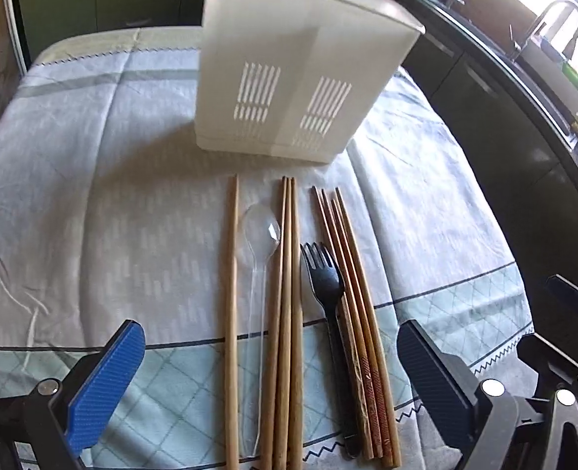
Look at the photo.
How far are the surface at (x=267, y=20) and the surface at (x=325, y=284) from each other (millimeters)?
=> ~182mm.
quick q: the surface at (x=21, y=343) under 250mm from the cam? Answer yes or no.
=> Yes.
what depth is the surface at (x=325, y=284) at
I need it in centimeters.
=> ~21.8cm.
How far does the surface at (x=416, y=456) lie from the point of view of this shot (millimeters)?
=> ~182mm.
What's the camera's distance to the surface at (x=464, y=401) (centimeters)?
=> ~6.5cm.
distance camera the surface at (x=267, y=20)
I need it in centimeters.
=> ~14.8cm.
